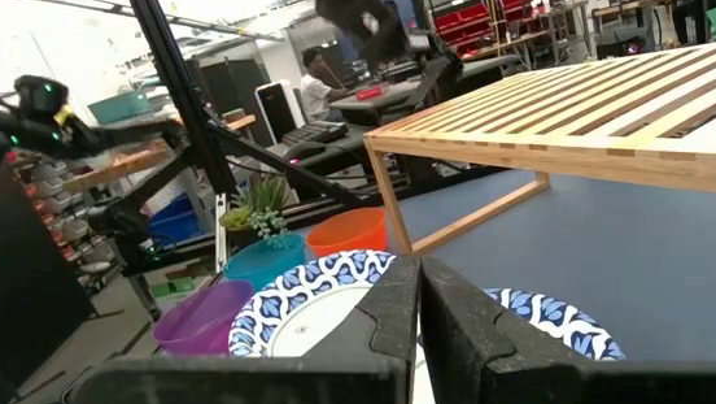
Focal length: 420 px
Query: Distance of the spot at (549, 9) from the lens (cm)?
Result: 390.6
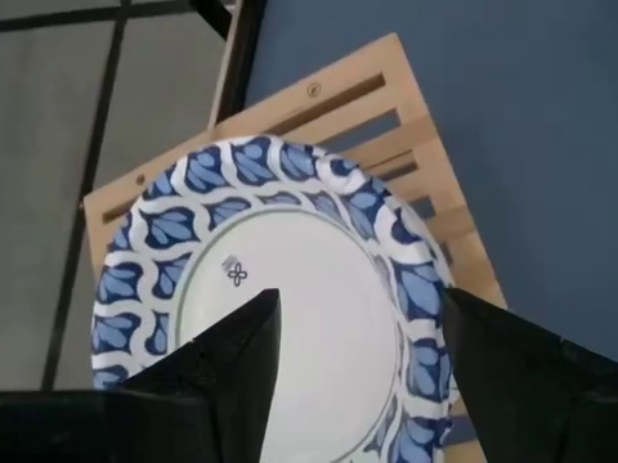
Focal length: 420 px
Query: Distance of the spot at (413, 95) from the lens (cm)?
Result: 23.3
